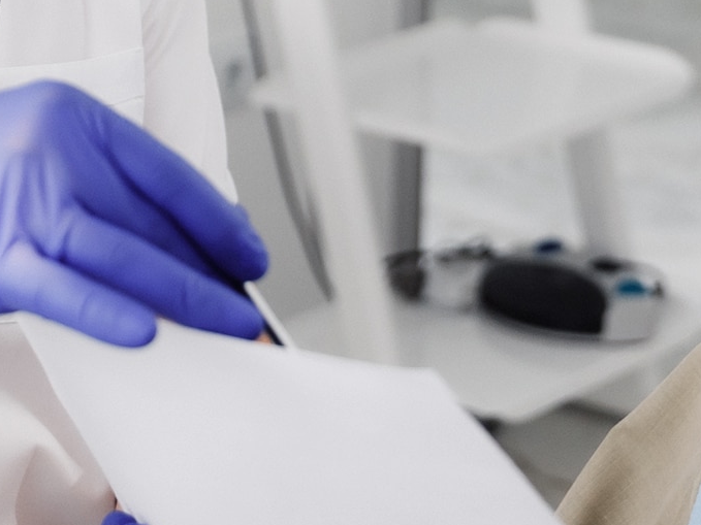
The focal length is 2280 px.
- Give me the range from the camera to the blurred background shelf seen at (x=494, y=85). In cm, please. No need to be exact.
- The blurred background shelf seen at (x=494, y=85) sits about 204 cm away.
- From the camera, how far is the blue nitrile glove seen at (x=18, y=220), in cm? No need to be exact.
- Around 82 cm.
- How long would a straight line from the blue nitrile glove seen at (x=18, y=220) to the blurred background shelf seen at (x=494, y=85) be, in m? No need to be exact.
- approx 1.27 m
